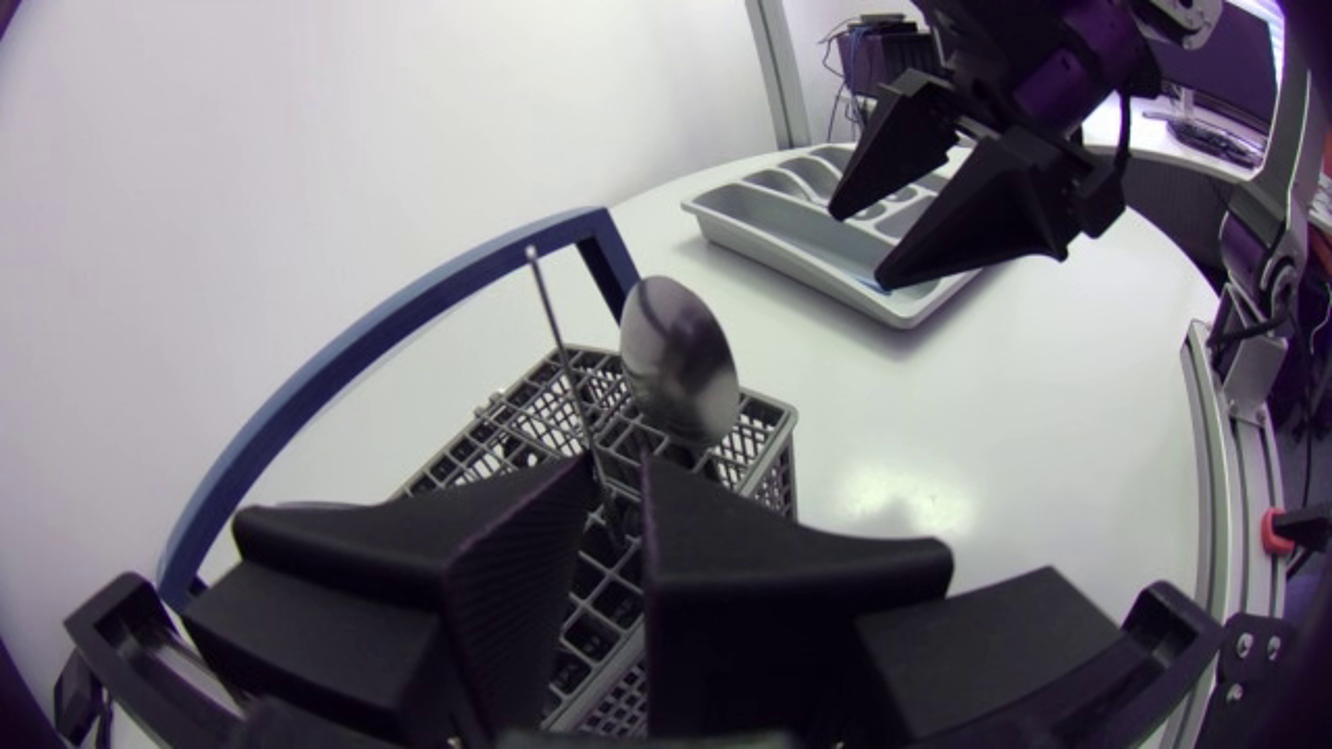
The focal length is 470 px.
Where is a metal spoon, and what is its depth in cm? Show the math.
Position in the image: (681, 377)
Endpoints: (626, 304), (731, 425)
Apparent span = √((731 - 626)² + (425 - 304)²) = 160 px
Physical span ≈ 4.3 cm
Depth = focal length · physical span / apparent span = 470 · 4.3 / 160 = 12.6 cm
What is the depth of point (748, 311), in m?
0.458
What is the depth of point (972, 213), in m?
0.137
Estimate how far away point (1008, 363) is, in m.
0.297
